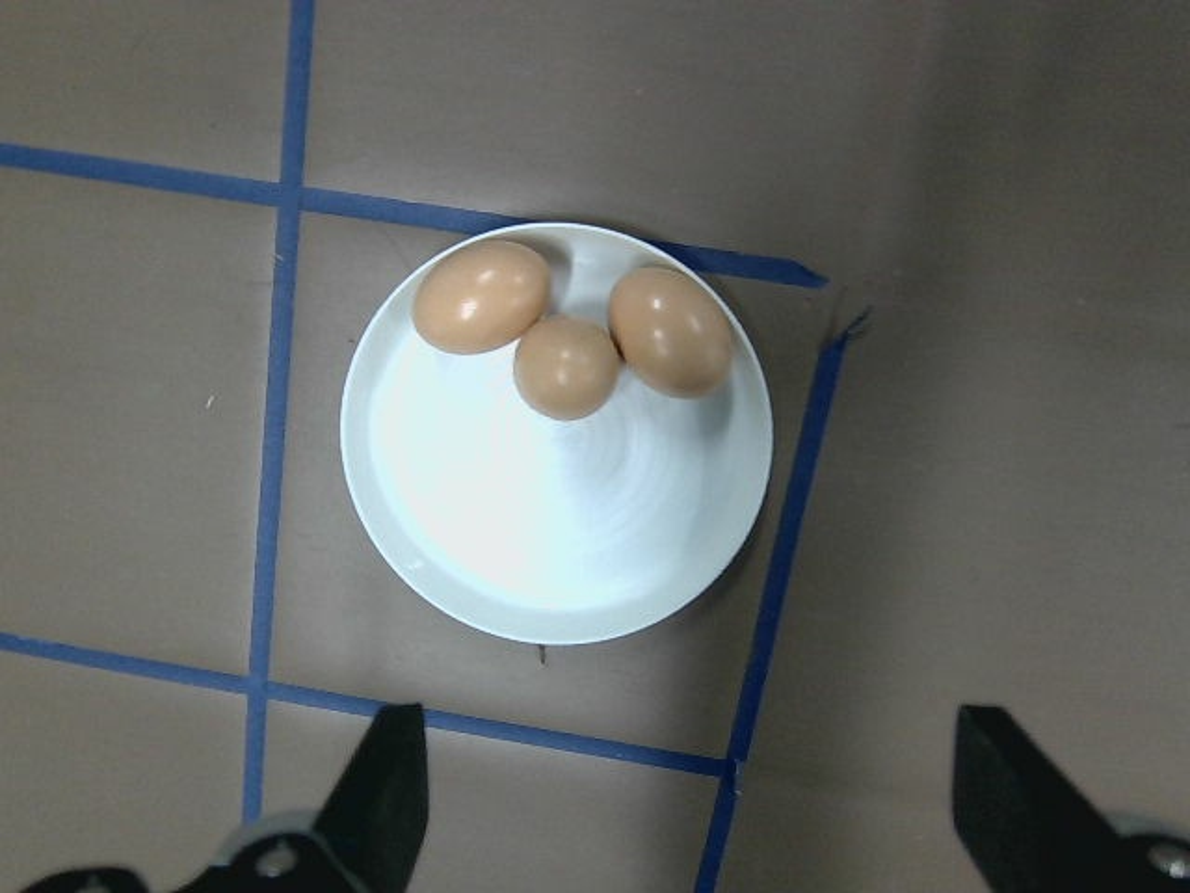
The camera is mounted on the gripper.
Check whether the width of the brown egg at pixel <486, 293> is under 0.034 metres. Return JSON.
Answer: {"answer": false}
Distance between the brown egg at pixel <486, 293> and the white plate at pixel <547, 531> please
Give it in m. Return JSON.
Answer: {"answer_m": 0.113}
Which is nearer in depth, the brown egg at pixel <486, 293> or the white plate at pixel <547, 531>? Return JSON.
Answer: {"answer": "brown egg"}
